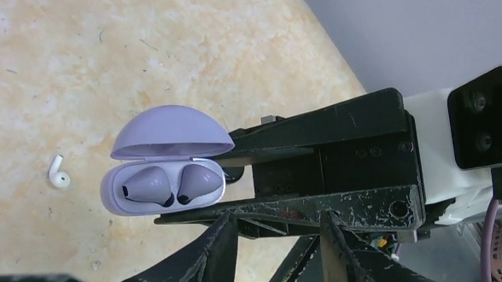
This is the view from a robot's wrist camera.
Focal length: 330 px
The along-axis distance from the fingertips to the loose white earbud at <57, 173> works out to 12.2 centimetres.
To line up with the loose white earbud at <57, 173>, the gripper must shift left.
